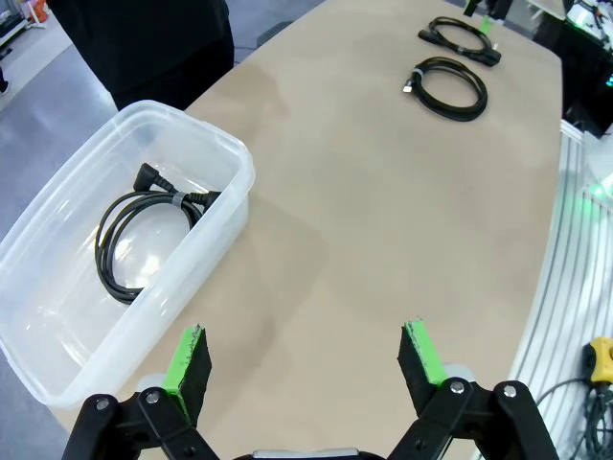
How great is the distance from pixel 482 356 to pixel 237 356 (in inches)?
11.09

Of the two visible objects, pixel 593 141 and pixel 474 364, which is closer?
pixel 474 364

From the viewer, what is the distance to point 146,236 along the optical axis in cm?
41.4

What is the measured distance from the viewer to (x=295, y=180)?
0.461 m

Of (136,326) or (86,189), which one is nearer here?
(136,326)

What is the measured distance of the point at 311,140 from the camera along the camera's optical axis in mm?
494

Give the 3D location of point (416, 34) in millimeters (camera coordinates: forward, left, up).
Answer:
(642, -241, 441)

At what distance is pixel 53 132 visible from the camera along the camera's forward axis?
1.706m

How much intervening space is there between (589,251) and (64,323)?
94.9 cm

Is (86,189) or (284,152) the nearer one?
(86,189)

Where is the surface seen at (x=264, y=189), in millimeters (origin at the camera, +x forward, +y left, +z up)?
(455, 54, 62)

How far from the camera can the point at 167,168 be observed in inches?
17.75

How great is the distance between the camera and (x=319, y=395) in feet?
1.114

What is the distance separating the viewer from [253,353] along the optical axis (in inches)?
14.20

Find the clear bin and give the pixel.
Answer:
(235,183)

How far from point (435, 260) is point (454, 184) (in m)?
0.126

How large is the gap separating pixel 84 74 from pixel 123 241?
93.88 inches

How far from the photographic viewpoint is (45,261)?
35.8 centimetres
